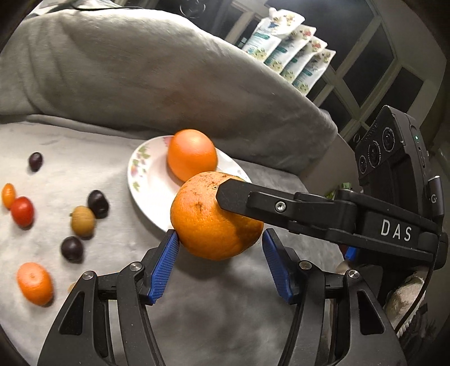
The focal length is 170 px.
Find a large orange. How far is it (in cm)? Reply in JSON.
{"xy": [213, 233], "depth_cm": 10.3}
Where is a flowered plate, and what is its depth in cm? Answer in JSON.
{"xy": [153, 186], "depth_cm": 20.0}
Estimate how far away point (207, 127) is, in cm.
28.3
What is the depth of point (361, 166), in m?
0.13
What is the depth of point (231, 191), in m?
0.10
